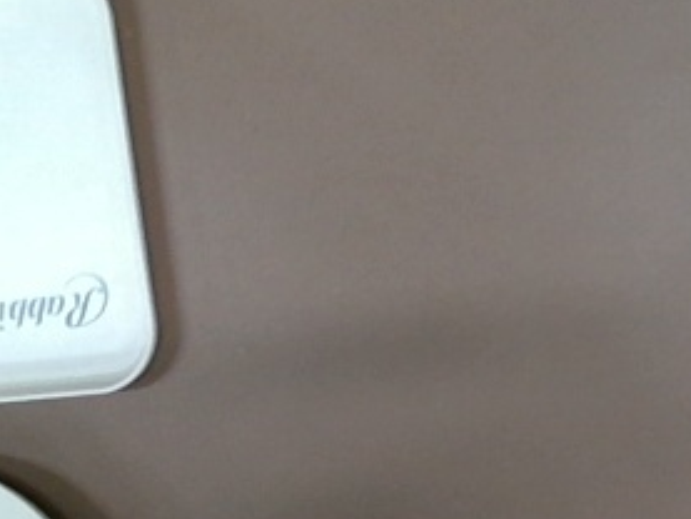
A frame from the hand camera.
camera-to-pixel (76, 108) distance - 53.0 cm
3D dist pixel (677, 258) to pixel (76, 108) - 31.3 cm
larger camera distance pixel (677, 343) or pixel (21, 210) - Pixel (21, 210)
